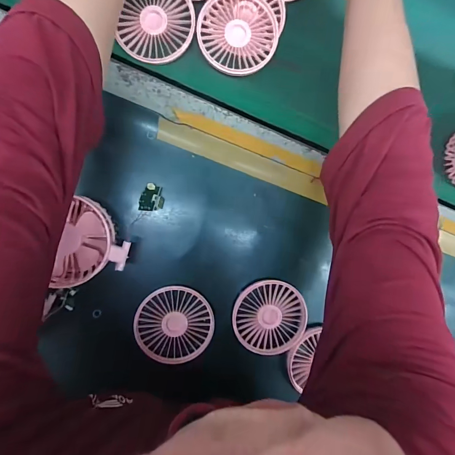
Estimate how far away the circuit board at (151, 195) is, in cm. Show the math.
Edges: (151, 182), (151, 211)
Real size ≈ 3.2 cm
Apparent size = 211 − 182 = 29 px
Focal length ≈ 320 px
Distance from the camera = focal length × real size / apparent size = 320 × 3.2 / 29 = 35.3 cm
